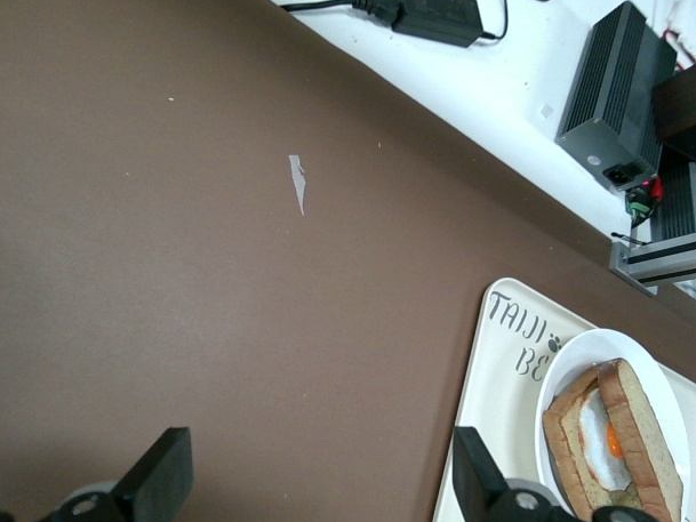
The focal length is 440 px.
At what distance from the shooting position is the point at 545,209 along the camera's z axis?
509mm

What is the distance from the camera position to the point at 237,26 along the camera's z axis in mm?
389

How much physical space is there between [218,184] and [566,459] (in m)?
0.382

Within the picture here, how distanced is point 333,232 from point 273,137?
0.312 ft

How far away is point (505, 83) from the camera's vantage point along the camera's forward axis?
537 mm

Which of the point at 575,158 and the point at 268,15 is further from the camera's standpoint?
the point at 575,158

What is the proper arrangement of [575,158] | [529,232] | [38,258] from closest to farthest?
1. [38,258]
2. [529,232]
3. [575,158]

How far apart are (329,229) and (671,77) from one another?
0.524 m

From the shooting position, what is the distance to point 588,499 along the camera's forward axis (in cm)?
38.4

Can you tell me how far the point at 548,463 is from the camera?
0.404 meters

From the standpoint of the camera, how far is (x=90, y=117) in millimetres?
318

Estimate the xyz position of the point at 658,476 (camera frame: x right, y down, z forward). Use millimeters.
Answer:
(266, 185, 370)

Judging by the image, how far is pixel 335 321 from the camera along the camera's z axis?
1.189 feet

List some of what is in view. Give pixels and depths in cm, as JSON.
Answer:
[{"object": "egg", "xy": [600, 438], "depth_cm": 40.4}]

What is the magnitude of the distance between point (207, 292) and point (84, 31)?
0.215 metres

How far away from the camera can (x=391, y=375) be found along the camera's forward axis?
37.3 centimetres

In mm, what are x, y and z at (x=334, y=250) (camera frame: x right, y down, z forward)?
(-12, -9, 378)

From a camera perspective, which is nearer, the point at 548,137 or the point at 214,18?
the point at 214,18
